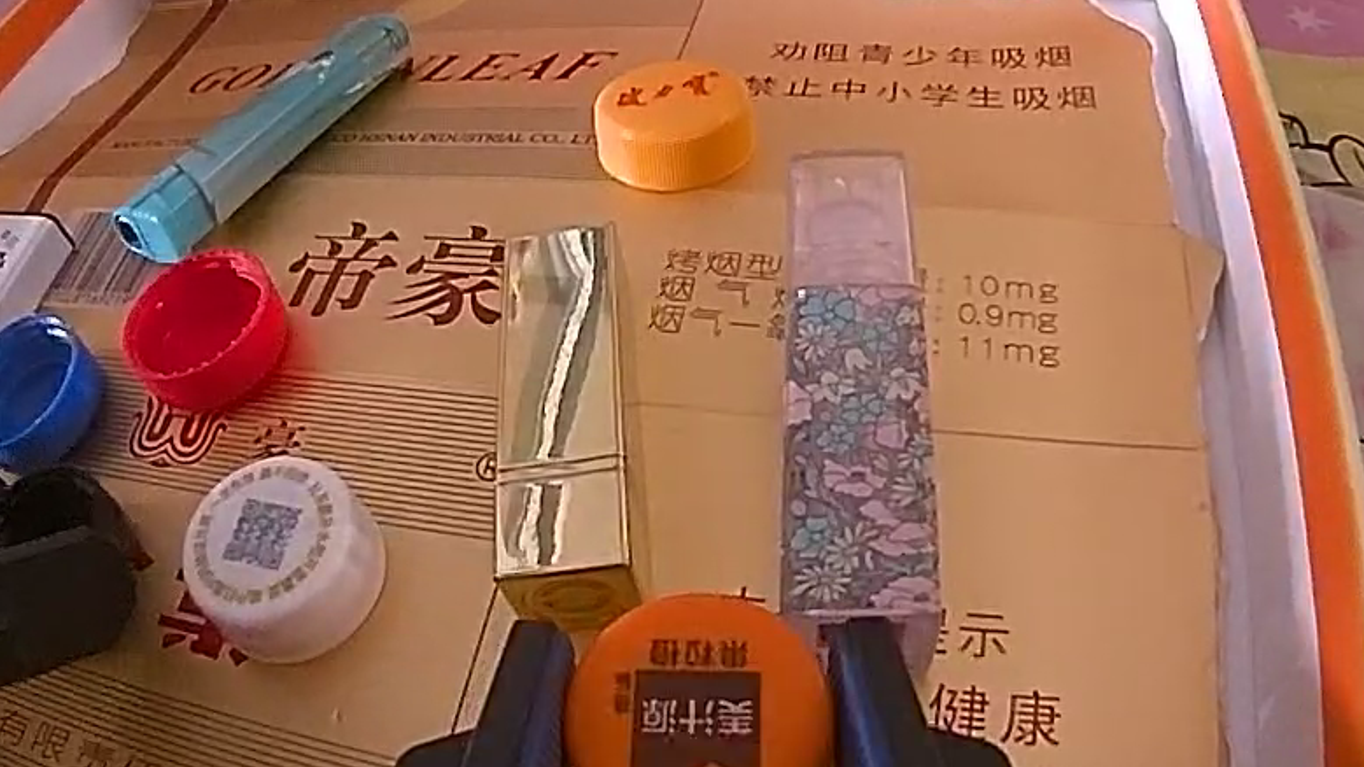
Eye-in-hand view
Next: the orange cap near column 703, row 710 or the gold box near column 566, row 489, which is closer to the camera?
the orange cap

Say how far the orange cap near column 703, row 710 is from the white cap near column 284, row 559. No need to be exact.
68 millimetres

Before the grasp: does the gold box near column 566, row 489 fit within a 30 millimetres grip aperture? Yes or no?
yes

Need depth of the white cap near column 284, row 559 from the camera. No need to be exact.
141 millimetres

